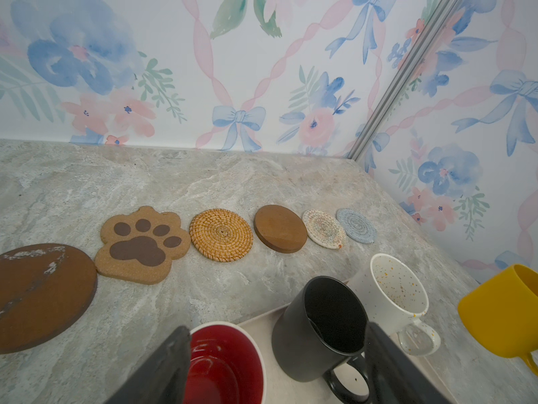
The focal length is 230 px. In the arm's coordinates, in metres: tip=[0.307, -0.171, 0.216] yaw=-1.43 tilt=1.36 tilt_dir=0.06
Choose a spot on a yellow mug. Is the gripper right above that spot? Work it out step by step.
Yellow mug: pixel (521, 311)
Spot straight below the gripper: below the picture
Gap right in the picture ≈ 0.329 m
Gap up in the picture ≈ 0.088 m
Picture right, in the arm's axes = (cos(yaw), sin(yaw)) = (cos(-1.43), sin(-1.43)) = (0.140, -0.990)
Picture up, in the arm's axes = (-sin(yaw), cos(yaw)) = (0.990, 0.140)
Move = gap right * picture right + gap up * picture up = 0.329 * (0.140, -0.990) + 0.088 * (0.990, 0.140) = (0.133, -0.313) m
Target = tip + move = (0.307, -0.171) + (0.133, -0.313) = (0.440, -0.484) m
Distance to move = sqrt(0.133^2 + (-0.313)^2) = 0.340 m
Lined up (within 0.02 m)? 0.340 >= 0.02, so no
